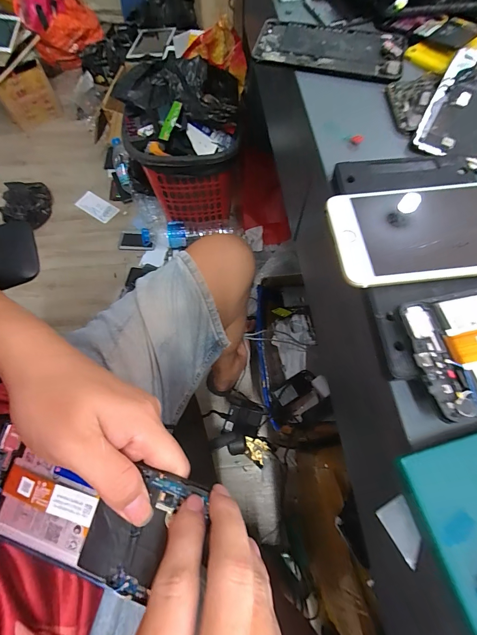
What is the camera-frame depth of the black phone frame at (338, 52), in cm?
32.2
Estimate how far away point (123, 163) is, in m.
1.026
